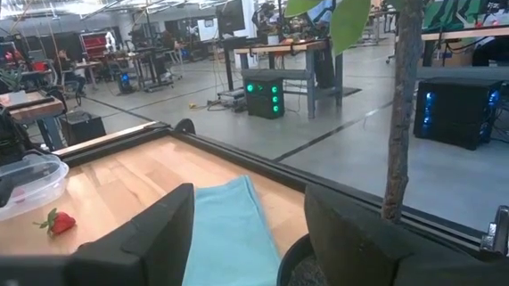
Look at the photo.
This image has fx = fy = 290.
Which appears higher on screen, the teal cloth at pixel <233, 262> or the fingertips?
the fingertips
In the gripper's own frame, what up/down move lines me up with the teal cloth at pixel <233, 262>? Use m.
down by 0.170 m
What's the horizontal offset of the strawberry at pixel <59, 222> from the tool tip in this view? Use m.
left by 0.267 m
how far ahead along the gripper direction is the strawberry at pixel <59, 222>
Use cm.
28.4 cm
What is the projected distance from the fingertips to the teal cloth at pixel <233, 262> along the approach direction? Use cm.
16.3 cm
